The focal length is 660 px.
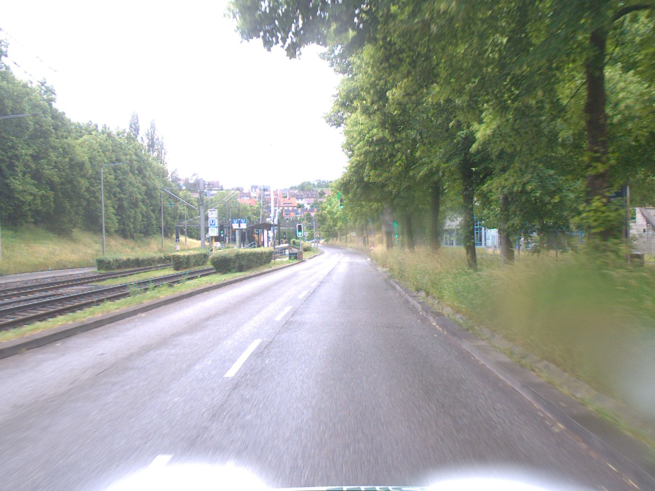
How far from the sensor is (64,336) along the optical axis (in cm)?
1104

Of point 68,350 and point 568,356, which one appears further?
point 68,350

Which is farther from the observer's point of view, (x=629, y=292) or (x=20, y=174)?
(x=20, y=174)

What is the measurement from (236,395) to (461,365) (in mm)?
3260

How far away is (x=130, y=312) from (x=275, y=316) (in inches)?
126

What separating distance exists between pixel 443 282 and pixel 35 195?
5376 centimetres

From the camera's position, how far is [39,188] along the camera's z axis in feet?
220

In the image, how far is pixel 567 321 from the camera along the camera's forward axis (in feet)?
23.0

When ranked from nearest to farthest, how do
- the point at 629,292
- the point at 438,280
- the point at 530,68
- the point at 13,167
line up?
the point at 629,292 → the point at 530,68 → the point at 438,280 → the point at 13,167

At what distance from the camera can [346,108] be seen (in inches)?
729

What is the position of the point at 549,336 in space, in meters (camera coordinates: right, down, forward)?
(2.64, 1.04, 7.80)

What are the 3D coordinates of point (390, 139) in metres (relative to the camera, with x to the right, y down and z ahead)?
(1.94, -3.09, 20.18)

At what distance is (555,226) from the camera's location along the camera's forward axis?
53.7 ft

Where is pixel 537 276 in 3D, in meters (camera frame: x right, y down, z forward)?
(2.71, 0.38, 8.47)

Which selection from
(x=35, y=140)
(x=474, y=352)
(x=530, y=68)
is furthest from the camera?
(x=35, y=140)

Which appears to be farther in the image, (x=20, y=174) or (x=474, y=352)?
(x=20, y=174)

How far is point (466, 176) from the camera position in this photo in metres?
18.2

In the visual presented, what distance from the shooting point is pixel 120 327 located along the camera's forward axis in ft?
42.6

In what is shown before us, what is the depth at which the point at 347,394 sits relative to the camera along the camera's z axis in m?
7.10

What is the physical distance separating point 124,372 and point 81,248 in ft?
223

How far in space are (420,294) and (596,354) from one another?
13315 millimetres

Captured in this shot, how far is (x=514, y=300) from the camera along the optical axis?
9.33m

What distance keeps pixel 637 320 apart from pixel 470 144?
12609 millimetres
